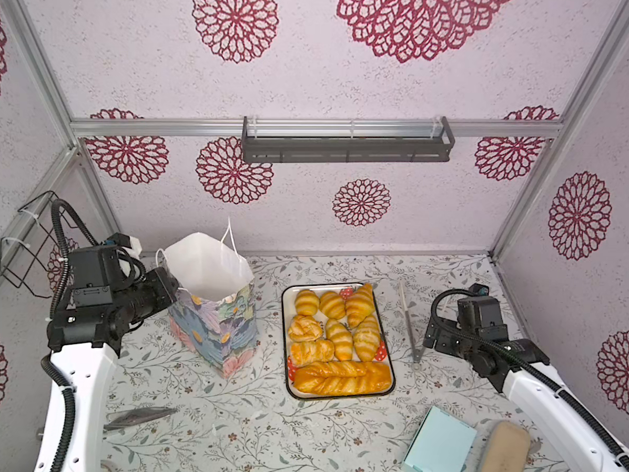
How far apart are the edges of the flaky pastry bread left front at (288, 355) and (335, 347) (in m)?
0.12
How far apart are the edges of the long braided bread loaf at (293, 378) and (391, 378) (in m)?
0.23
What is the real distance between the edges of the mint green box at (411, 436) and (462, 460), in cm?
11.0
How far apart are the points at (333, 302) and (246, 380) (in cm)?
31.1
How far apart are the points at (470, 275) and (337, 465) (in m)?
0.71
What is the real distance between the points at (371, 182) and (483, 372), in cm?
66.5
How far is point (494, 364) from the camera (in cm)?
58.5
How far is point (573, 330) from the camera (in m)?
0.96
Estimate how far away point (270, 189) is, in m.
1.11
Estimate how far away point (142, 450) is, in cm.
86.1
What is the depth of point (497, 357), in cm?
57.3
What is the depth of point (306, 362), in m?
0.96
